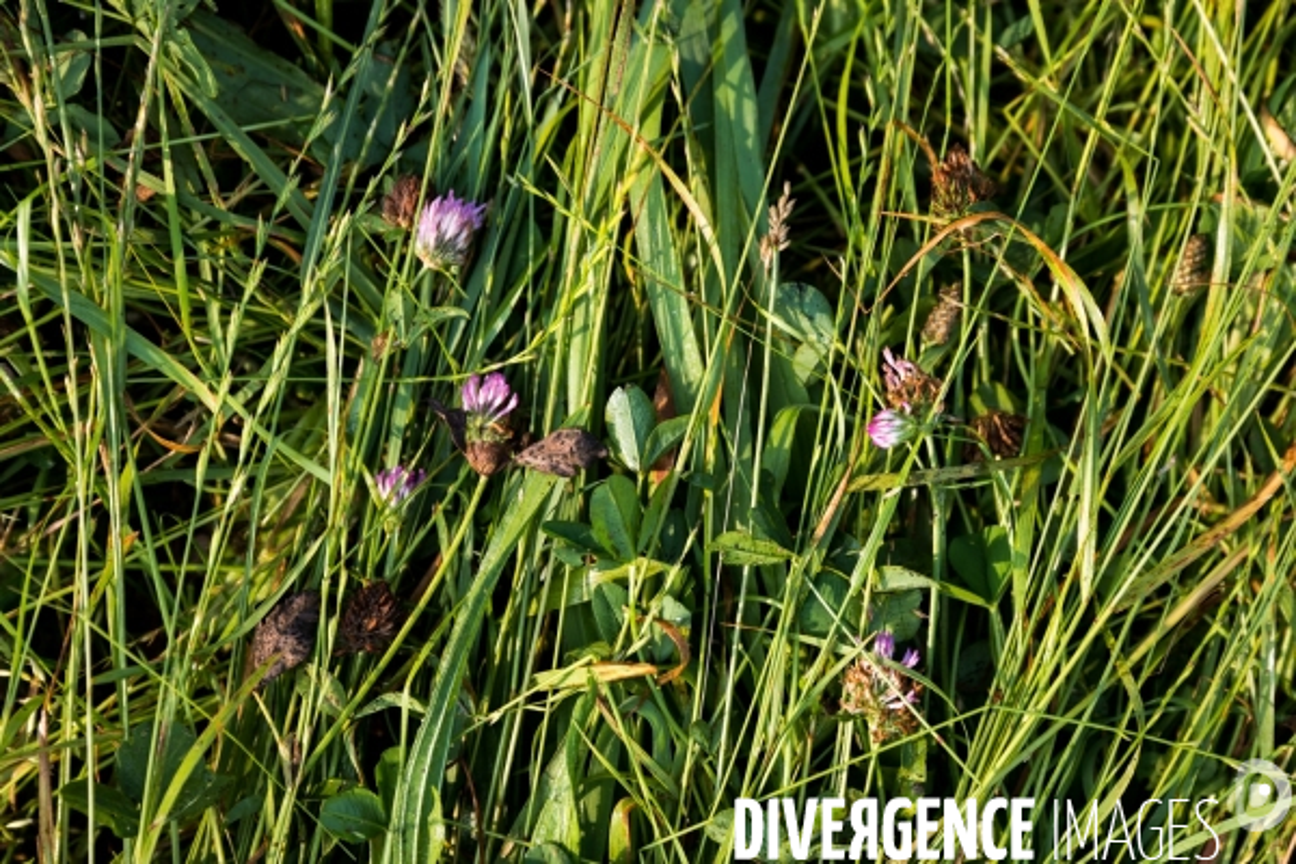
Can you estimate how wide the dried flower head at pixel (882, 692) actually is? Answer in centimetres. Round it.
2

Before I go further, how long is the brown seed head at pixel (562, 452)? Answer in centimetres. Round it.
2

depth of the dried flower head at pixel (882, 692)
Answer in centimetres. Round it.
51

Am I right that the brown seed head at pixel (562, 452) is wider than 2.5 cm? (yes/no)
No.

is the green leaf at pixel (631, 424) over 3 cm wide
(yes/no)
No.

